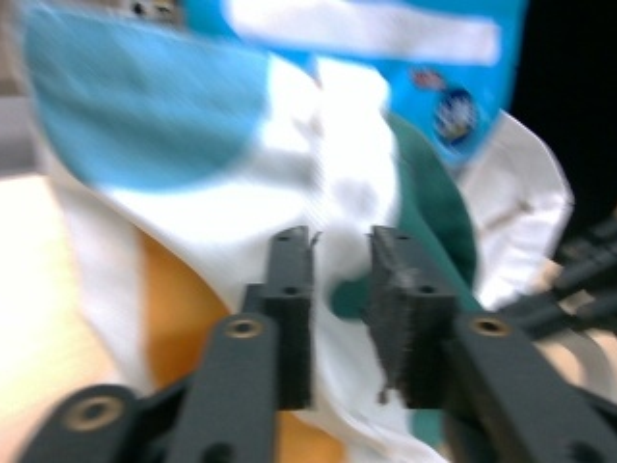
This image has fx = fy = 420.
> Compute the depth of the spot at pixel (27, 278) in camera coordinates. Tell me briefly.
That's 0.325 m.
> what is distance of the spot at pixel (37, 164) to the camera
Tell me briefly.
Roughly 1.654 m.
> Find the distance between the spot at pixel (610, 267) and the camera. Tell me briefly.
It's 0.227 m away.
